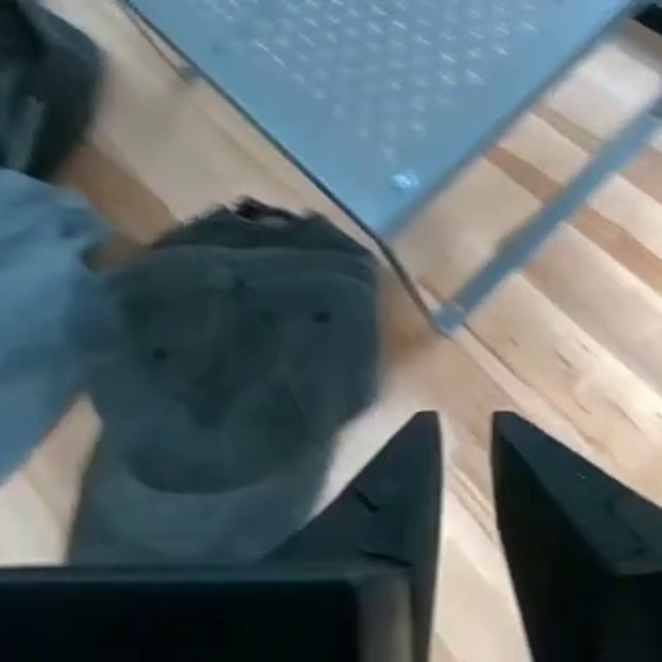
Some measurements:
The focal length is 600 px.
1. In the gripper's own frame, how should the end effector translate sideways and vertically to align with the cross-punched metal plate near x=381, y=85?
left 2.5 centimeters, up 6.5 centimeters
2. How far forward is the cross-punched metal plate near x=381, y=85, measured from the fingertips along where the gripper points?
approx. 17.9 centimeters
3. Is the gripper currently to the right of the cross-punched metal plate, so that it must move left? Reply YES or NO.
YES
